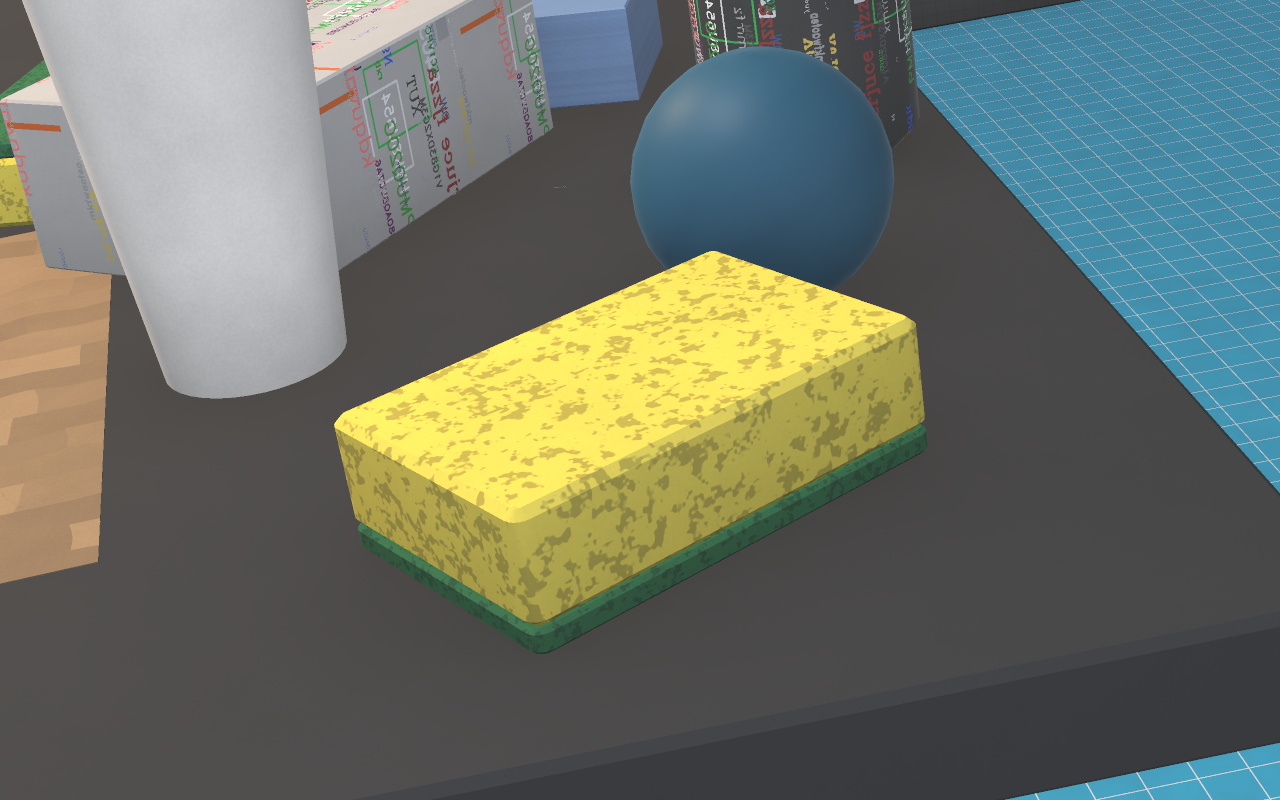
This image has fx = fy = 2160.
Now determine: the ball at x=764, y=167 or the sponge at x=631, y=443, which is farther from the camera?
ball
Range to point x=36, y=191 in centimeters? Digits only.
64.7
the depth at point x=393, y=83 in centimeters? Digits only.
63.5
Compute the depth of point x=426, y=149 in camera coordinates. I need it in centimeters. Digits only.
65.3
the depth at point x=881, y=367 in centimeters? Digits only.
45.9
